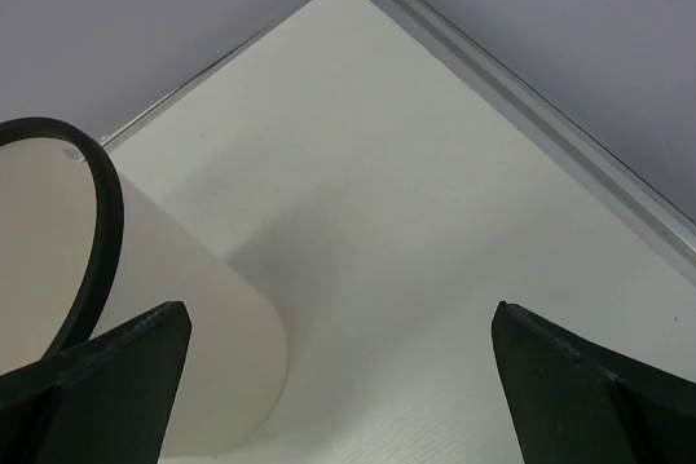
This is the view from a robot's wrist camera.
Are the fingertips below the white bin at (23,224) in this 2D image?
Yes.

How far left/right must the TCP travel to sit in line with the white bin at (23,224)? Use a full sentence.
Taken left-right from the claw, the white bin is located 0.213 m left.

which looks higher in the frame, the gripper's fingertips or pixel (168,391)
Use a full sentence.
The gripper's fingertips are higher in the frame.

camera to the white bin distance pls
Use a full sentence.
The white bin lies at roughly 0.342 m from the camera.

